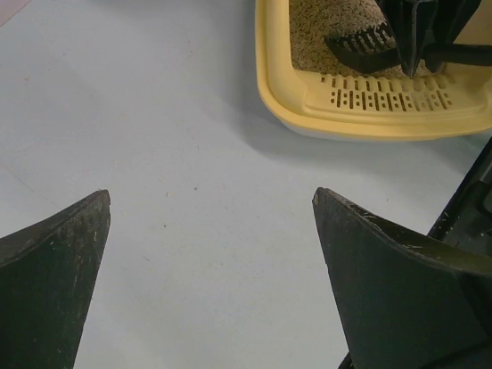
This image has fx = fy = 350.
* **the litter box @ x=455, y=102 horizontal side vs hand:** Right.
* **fingertips to the litter box along approach axis:** 18.0 cm.
